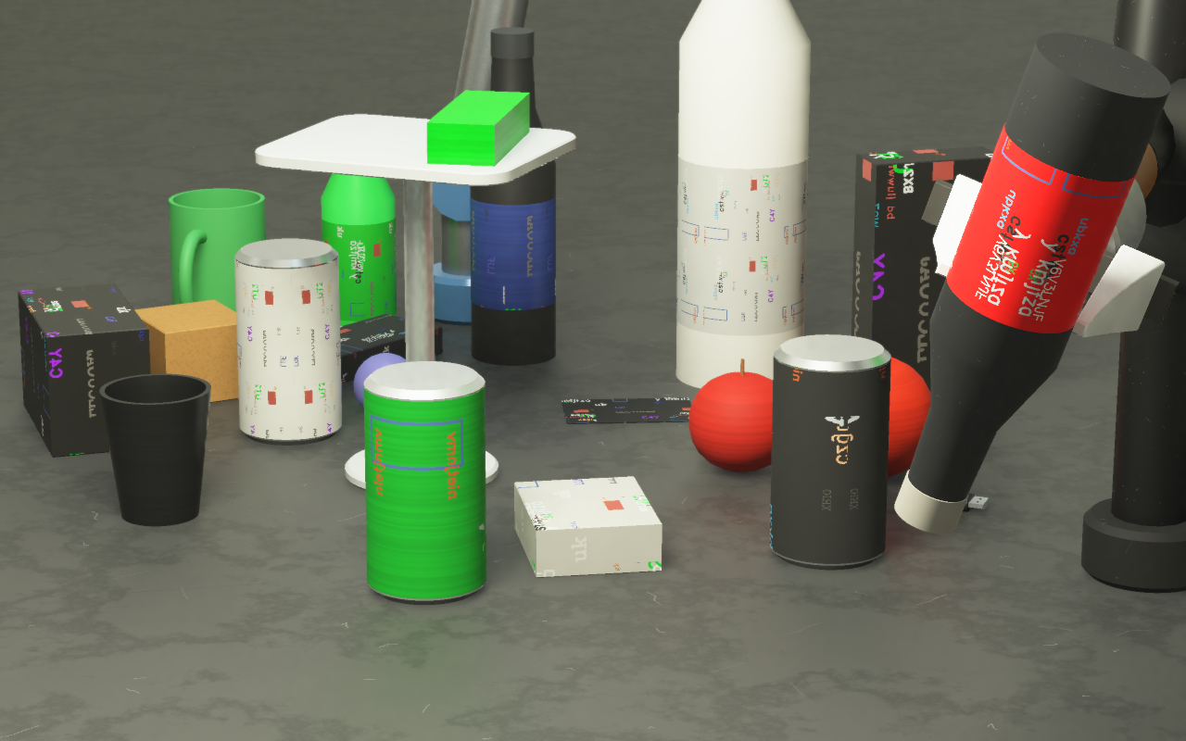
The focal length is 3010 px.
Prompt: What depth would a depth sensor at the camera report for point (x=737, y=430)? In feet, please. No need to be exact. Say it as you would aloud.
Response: Six feet

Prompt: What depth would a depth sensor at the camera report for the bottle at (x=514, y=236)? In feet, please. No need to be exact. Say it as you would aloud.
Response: Seven feet

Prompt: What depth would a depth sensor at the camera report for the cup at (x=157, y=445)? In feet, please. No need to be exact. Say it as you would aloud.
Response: Six feet

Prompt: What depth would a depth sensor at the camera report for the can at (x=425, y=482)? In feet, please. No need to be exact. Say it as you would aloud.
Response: Five feet

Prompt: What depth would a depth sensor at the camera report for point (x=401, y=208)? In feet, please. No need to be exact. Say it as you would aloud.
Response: Eight feet

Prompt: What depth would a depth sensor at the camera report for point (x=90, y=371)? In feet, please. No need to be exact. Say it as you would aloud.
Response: Six feet

